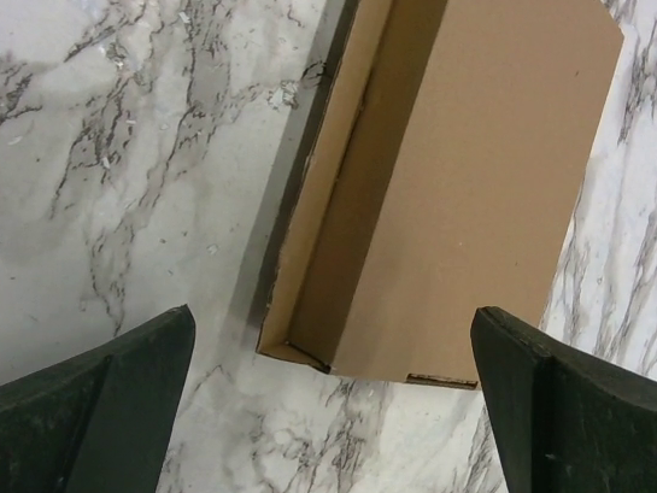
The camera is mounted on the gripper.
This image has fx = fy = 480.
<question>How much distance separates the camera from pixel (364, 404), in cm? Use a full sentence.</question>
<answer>Pixel (364, 404) sits 23 cm from the camera.</answer>
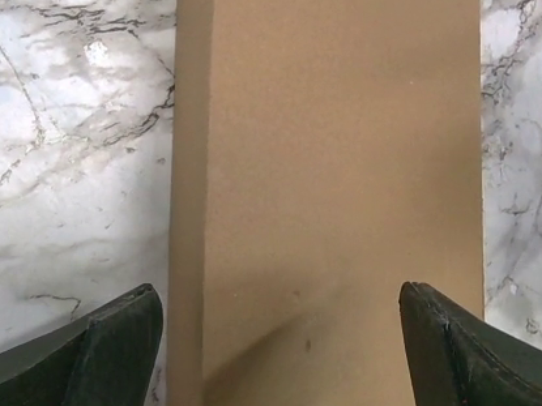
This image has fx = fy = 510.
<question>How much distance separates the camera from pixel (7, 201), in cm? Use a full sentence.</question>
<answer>Pixel (7, 201) sits 15 cm from the camera.</answer>
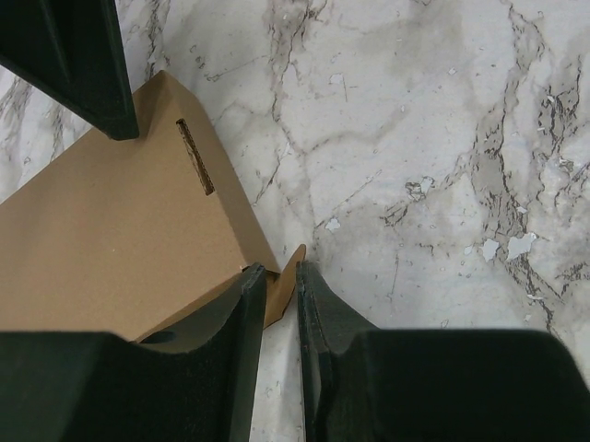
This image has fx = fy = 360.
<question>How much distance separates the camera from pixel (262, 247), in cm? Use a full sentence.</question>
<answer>Pixel (262, 247) sits 17 cm from the camera.</answer>
